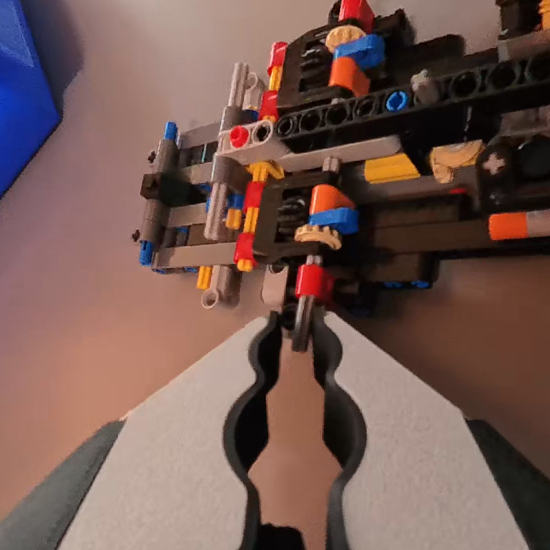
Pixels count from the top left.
By what amount is the spot at pixel (88, 26) deeper than the spot at pixel (243, 175) (inches)? Just the number.
=> 5.3
What's the distance to the spot at pixel (387, 252) from the camera position (inches)? Just the number.
=> 5.8
At what distance from the camera does the spot at pixel (88, 402) appear (inches)? Just the number.
=> 9.0
Measure the spot at pixel (88, 402) to the spot at pixel (243, 175), straight line. I need it in inches. Just the number.
=> 4.9
Not the pixel distance, the real one: how far is the spot at pixel (261, 113) from the spot at pixel (387, 252) (inches)? Just the number.
=> 2.5
If I'm looking through this camera, how far away is the spot at pixel (261, 113) (inches)? Just the number.
=> 7.0
